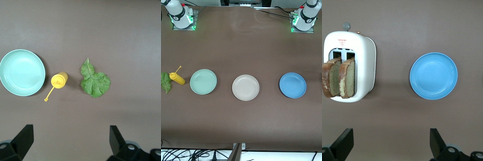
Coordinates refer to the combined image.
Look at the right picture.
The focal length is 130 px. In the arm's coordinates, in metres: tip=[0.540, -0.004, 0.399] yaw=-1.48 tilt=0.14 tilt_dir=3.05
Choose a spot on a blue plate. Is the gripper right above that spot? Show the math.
Blue plate: at (434, 76)
Where the gripper would land: (400, 74)
Gap right in the image ≈ 0.145 m
Gap up in the image ≈ -0.008 m
Image right, in the arm's axes = (cos(yaw), sin(yaw)) = (cos(-1.48), sin(-1.48)) = (0.091, -0.996)
Image up, in the arm's axes = (-sin(yaw), cos(yaw)) = (0.996, 0.091)
Move = gap right × image right + gap up × image up = 0.145 × (0.091, -0.996) + (-0.008) × (0.996, 0.091) = (0.005, -0.145) m
Goal = tip + move = (0.540, -0.004) + (0.005, -0.145) = (0.545, -0.149) m
Distance to move = √(0.005² + (-0.145)²) = 0.145 m
Lined up (within 0.02 m)? 0.145 ≥ 0.02, so no
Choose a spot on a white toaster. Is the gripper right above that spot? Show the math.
White toaster: at (364, 67)
Where the gripper would land: (400, 74)
Gap right in the image ≈ -0.109 m
Gap up in the image ≈ 0.052 m
Image right, in the arm's axes = (cos(yaw), sin(yaw)) = (cos(-1.48), sin(-1.48)) = (0.091, -0.996)
Image up, in the arm's axes = (-sin(yaw), cos(yaw)) = (0.996, 0.091)
Move = gap right × image right + gap up × image up = -0.109 × (0.091, -0.996) + 0.052 × (0.996, 0.091) = (0.042, 0.113) m
Goal = tip + move = (0.540, -0.004) + (0.042, 0.113) = (0.582, 0.109) m
Distance to move = √(0.042² + 0.113²) = 0.121 m
Lined up (within 0.02 m)? 0.121 ≥ 0.02, so no
